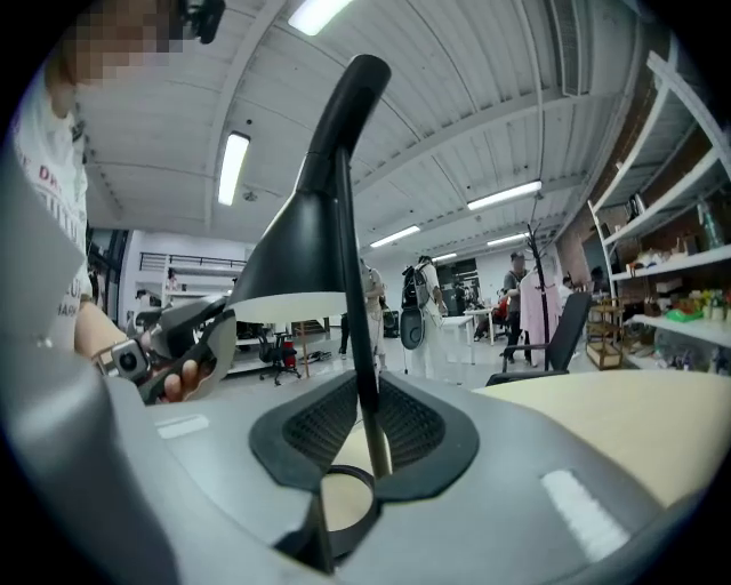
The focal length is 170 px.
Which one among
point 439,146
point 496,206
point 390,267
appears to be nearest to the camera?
point 439,146

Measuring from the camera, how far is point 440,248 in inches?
201.32

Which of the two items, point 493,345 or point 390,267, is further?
point 390,267

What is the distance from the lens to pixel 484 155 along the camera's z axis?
1766mm

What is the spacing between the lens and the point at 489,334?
367.3cm

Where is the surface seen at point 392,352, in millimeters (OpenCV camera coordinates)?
(495, 1450, 3735)

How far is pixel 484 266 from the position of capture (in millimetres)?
4942

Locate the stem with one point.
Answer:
(362, 378)

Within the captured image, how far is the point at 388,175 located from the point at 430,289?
5.255ft

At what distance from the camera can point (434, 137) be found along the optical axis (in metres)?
1.530

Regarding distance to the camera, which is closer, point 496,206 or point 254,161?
point 254,161

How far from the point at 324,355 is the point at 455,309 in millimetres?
4020

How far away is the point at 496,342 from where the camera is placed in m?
3.207

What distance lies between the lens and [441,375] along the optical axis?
5.848 feet

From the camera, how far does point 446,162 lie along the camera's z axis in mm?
1998

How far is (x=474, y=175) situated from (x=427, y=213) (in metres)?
1.349

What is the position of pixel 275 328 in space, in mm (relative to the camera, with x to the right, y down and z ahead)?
(-2012, 848, 3326)

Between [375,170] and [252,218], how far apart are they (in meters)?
2.570
